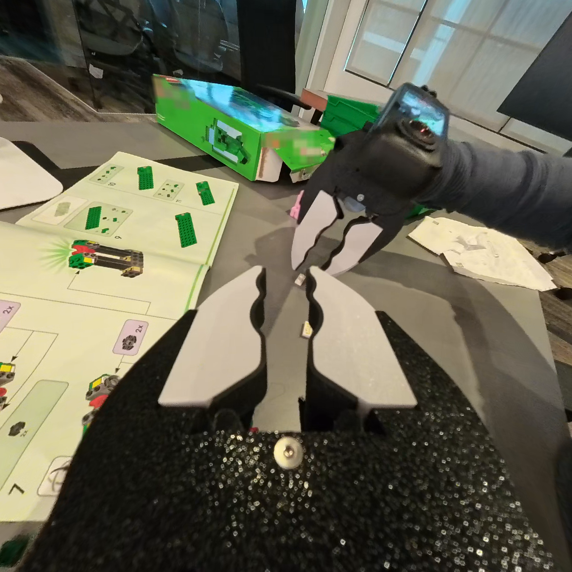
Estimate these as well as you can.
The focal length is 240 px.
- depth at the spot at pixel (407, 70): 125 inches
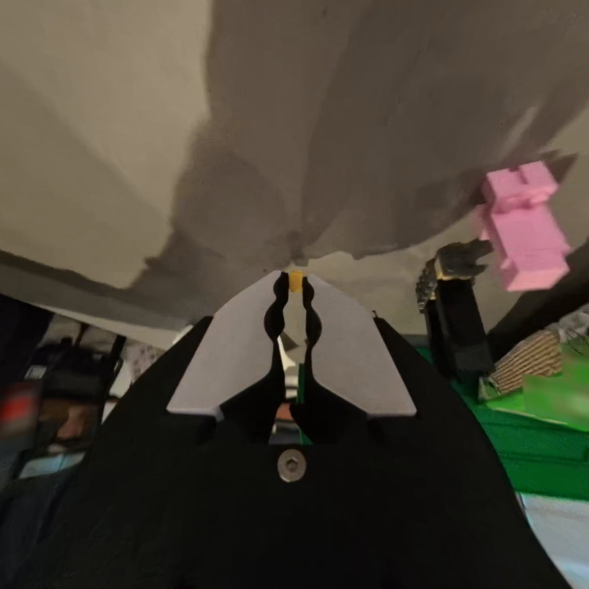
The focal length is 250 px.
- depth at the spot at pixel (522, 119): 3 inches
